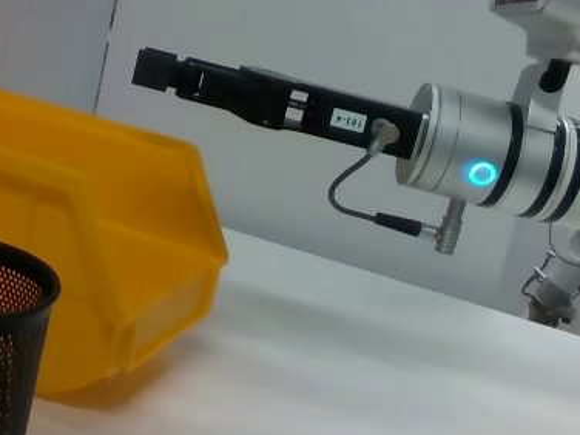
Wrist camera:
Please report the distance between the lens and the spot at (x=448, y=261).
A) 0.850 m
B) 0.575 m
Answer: A) 0.850 m
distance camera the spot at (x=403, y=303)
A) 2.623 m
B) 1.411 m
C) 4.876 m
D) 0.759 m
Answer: D) 0.759 m
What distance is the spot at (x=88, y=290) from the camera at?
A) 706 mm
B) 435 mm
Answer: B) 435 mm
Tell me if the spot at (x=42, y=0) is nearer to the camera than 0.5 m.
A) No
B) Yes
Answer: A) No
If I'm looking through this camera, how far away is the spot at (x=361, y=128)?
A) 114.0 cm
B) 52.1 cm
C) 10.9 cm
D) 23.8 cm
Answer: B) 52.1 cm
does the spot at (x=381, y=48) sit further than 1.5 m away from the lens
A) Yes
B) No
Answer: B) No
